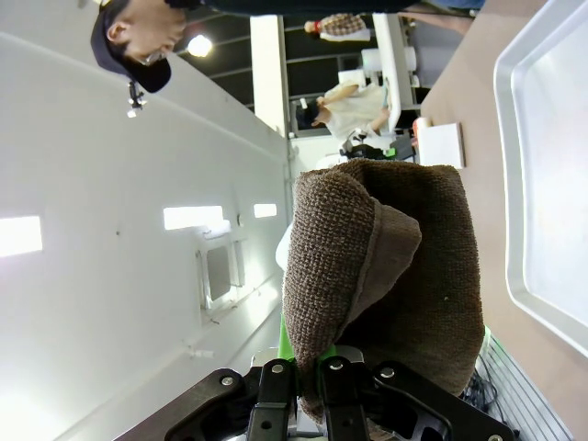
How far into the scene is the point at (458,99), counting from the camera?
67.6 cm

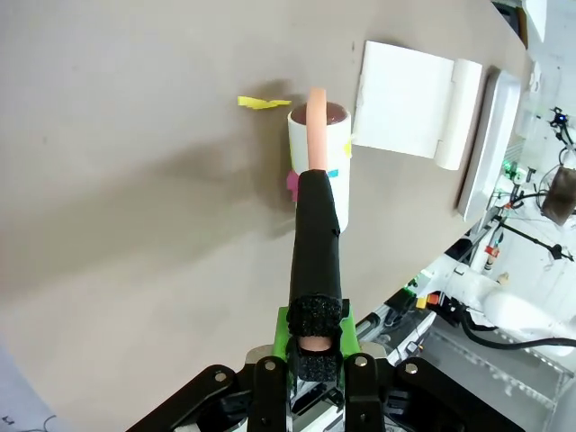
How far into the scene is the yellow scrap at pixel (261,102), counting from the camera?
22.1 cm

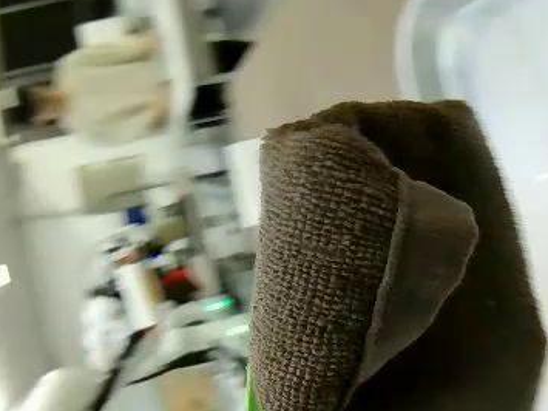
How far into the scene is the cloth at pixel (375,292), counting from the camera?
10.4 cm

